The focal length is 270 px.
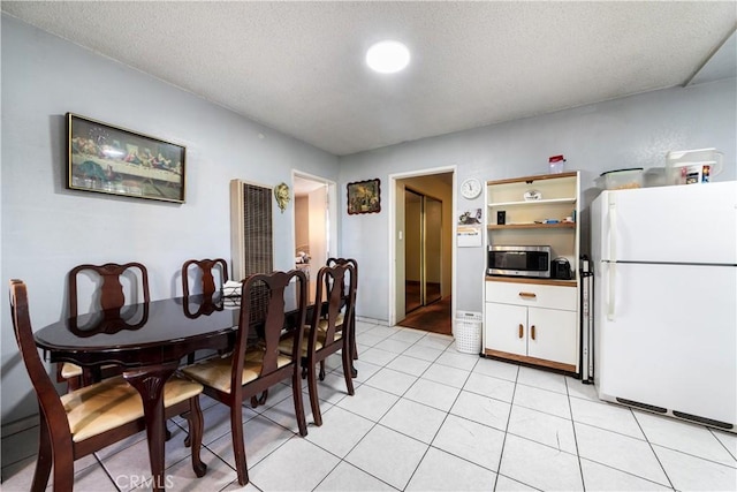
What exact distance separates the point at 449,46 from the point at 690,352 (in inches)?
102

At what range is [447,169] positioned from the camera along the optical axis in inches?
136

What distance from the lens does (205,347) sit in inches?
50.9

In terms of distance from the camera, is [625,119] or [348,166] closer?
[625,119]

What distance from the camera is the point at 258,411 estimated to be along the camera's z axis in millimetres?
1955

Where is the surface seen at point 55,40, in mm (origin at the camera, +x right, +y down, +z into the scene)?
(-2051, -1344, 1779)

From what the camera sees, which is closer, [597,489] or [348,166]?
[597,489]

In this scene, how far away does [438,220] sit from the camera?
594 cm

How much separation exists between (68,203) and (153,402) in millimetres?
1608

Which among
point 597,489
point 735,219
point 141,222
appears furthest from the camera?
point 141,222

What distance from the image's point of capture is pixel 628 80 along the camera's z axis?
7.44 feet

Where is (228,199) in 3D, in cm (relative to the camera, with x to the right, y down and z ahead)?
(-144, -47, 278)

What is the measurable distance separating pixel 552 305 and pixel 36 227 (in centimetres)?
390

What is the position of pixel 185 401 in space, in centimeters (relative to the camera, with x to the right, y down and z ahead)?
(-90, 77, 134)

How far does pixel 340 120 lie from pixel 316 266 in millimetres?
2305

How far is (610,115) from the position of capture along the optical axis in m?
2.59

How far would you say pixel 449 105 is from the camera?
2.70 metres

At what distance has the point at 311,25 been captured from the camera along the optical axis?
169 cm

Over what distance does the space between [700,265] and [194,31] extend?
360 centimetres

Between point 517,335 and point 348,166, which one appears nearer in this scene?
point 517,335

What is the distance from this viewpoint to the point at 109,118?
6.57ft

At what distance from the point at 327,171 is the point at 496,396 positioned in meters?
3.47

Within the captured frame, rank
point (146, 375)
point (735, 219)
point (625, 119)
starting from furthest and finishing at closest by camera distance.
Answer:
point (625, 119) > point (735, 219) > point (146, 375)
